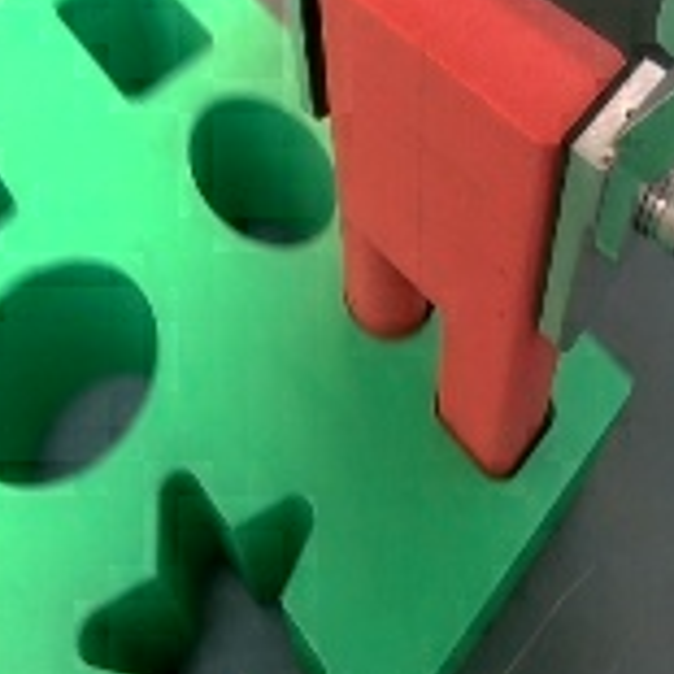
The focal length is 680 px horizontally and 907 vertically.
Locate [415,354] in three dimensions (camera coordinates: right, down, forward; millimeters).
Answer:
(22, 4, 185)

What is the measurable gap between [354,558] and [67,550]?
6.7cm

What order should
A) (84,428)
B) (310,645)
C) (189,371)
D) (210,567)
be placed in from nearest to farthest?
(310,645) < (189,371) < (210,567) < (84,428)

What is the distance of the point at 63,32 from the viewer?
0.794 feet

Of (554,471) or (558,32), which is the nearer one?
(558,32)

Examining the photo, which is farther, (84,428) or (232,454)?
(84,428)

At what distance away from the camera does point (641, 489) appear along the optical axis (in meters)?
0.218

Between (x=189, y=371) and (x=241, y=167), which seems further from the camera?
(x=241, y=167)

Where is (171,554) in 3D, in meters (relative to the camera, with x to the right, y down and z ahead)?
(-0.042, 0.041, 0.178)

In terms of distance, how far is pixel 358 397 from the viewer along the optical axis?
180 millimetres

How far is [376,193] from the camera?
148 mm

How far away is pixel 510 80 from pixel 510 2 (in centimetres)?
1.5

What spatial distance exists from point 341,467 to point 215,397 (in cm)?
3.6

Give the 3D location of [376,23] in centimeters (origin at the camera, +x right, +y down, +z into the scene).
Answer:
(0.7, -4.3, 12.3)

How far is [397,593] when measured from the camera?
15.8 centimetres

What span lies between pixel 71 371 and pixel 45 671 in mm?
90

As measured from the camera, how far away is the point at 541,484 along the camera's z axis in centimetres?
16.8

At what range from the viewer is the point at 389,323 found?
0.598 feet

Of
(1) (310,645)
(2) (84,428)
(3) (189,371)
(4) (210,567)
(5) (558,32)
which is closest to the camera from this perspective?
(5) (558,32)

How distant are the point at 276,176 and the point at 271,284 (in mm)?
60

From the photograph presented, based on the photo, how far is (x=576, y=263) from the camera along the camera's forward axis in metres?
0.112

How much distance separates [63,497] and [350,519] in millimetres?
70

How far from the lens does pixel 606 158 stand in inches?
3.96
